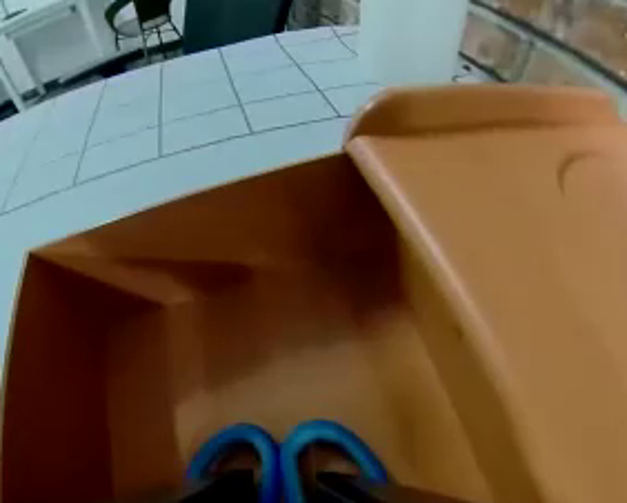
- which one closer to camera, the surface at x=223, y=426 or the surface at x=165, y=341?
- the surface at x=223, y=426
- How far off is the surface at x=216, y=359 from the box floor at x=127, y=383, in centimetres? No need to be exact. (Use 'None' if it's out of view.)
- approximately 4 centimetres
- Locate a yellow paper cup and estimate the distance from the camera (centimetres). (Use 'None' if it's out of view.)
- None
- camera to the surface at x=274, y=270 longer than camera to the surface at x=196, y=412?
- yes
